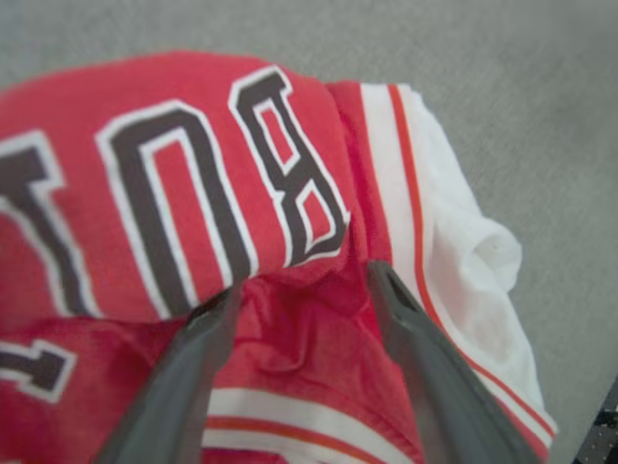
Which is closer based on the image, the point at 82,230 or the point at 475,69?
the point at 82,230

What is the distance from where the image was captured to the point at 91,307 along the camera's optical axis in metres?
0.081

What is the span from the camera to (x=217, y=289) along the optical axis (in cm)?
8.5

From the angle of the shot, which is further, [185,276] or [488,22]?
[488,22]

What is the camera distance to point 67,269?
78 millimetres

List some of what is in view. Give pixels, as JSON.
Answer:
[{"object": "garment", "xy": [174, 193]}]

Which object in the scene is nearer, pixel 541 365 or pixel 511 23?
pixel 541 365

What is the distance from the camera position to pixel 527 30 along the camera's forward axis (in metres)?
0.218

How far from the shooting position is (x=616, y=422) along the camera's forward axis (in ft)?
1.228

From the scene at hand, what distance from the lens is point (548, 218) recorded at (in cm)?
19.2

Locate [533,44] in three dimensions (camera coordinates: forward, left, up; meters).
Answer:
(0.216, -0.162, 0.135)

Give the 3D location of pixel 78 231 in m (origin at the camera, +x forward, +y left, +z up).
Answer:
(0.074, 0.055, 0.000)

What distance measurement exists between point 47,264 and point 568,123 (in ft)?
0.954

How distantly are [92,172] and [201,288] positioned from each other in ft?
0.126

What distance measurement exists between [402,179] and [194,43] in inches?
5.41

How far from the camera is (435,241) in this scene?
5.19 inches

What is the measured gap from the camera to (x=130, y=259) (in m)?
0.077

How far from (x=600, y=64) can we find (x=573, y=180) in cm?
10.8
